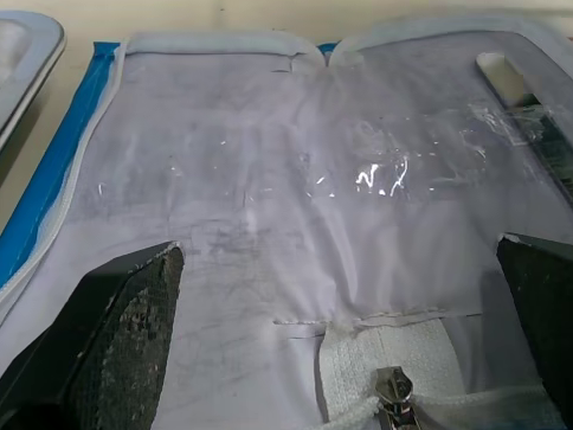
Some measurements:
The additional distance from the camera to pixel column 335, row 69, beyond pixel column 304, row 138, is 3 centimetres.
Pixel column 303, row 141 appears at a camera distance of 14 centimetres.
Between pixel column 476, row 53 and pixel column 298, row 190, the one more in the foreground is pixel column 298, row 190.
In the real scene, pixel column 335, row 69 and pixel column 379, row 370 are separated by 12 centimetres, point to point.
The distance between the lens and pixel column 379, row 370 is 9 centimetres.
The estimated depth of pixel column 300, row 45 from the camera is 19 centimetres.
